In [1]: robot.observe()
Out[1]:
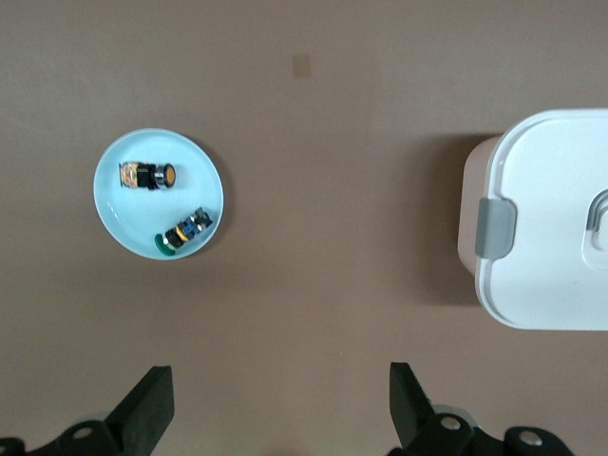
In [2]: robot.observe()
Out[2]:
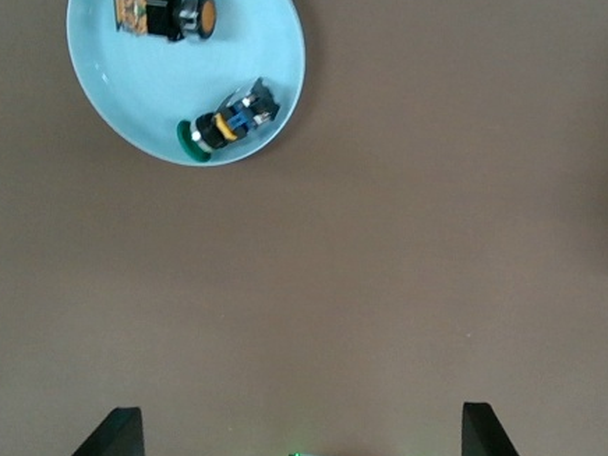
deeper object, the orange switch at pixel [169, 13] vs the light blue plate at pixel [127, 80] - the light blue plate
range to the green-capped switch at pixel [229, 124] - 0.418 m
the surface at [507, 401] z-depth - 0.561 m
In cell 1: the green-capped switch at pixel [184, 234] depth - 0.510 m
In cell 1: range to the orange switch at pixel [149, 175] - 0.496 m
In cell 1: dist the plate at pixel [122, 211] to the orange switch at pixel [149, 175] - 0.084 m
